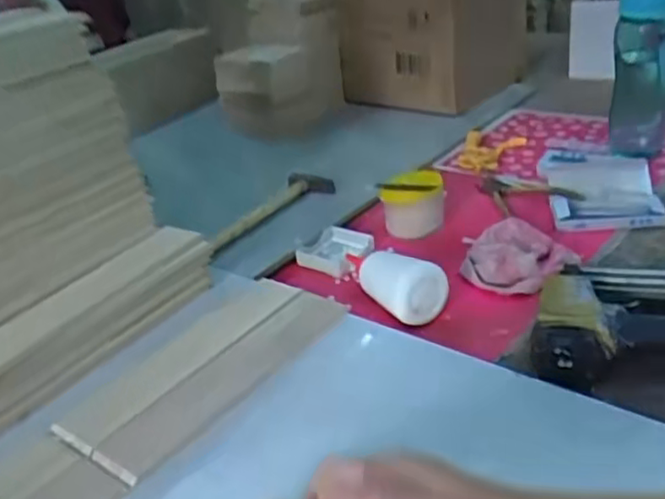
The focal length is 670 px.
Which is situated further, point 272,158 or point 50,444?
point 272,158

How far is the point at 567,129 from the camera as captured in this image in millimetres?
1115

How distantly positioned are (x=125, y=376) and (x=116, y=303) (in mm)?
116

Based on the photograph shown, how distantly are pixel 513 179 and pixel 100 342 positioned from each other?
0.61 metres

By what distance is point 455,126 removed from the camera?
3.820 feet

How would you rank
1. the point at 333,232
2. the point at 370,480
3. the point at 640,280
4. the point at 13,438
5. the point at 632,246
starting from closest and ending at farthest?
the point at 370,480
the point at 13,438
the point at 640,280
the point at 632,246
the point at 333,232

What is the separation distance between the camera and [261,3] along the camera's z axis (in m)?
1.22

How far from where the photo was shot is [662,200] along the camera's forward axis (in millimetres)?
820

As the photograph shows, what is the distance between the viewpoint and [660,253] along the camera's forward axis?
735 mm

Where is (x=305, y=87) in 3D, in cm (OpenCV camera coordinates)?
(-4.6, -28.3, 116.1)

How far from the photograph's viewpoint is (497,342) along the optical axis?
2.116 ft

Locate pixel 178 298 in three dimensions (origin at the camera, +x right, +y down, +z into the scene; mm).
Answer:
(-169, 54, 732)

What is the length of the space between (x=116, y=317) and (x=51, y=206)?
5.38 inches

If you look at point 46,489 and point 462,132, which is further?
point 462,132

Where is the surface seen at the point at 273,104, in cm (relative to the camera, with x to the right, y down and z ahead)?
(-10.7, -26.6, 121.8)

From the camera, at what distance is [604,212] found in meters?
0.81

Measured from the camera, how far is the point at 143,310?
0.72m

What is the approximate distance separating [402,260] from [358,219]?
20.2cm

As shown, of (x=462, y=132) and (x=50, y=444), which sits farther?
(x=462, y=132)

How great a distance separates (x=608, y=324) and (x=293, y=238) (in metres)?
0.42

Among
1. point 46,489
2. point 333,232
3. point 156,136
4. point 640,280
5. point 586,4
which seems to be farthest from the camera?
point 586,4

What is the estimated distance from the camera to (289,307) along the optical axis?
0.69m

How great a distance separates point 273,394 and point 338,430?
0.07 metres
